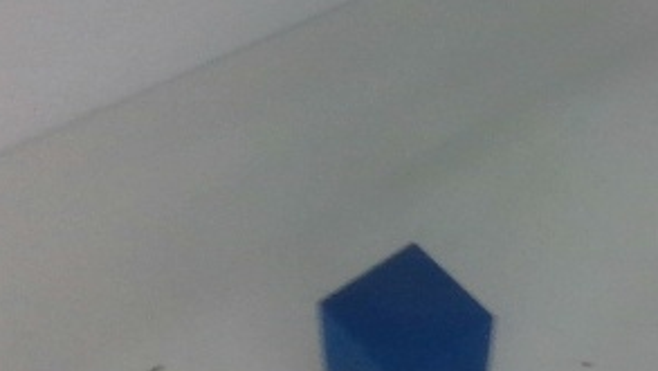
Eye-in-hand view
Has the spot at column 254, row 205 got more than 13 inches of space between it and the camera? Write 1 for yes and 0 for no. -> 1
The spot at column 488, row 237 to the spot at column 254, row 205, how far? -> 5.8 inches
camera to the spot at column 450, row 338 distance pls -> 15.0 inches
